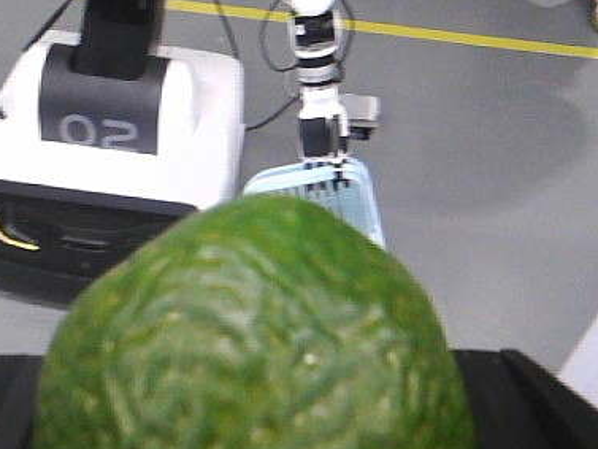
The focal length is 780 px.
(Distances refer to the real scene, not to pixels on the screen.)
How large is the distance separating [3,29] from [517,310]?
1.576 meters

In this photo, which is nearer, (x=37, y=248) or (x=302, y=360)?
(x=302, y=360)

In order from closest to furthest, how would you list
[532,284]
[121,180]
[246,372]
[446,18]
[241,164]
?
1. [246,372]
2. [121,180]
3. [532,284]
4. [241,164]
5. [446,18]

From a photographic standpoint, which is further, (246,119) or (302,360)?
(246,119)

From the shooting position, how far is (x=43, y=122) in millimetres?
1342

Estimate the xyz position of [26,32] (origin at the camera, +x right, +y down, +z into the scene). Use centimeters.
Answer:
(-78.0, -55.0, 218.7)

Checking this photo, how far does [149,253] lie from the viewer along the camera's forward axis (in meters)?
0.099

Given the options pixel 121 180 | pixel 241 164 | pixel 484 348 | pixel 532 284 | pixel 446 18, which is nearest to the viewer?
pixel 121 180

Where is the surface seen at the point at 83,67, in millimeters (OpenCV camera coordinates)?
(-375, -274, 1335)

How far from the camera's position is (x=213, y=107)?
150.6cm

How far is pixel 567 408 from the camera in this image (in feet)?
0.330

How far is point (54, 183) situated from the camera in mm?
1347

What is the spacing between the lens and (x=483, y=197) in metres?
1.932

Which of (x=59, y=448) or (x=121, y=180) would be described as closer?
(x=59, y=448)

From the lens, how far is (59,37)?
1582mm

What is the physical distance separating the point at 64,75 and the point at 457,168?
3.451 feet

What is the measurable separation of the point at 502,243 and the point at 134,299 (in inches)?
70.70

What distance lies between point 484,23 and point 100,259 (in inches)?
64.23

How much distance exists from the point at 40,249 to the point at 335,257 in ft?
4.558

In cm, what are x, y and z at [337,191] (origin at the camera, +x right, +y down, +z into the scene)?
(6.4, -5.6, 132.5)

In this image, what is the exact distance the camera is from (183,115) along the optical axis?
1.349m

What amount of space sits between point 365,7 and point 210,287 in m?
2.545

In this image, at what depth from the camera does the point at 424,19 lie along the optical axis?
2.500 metres
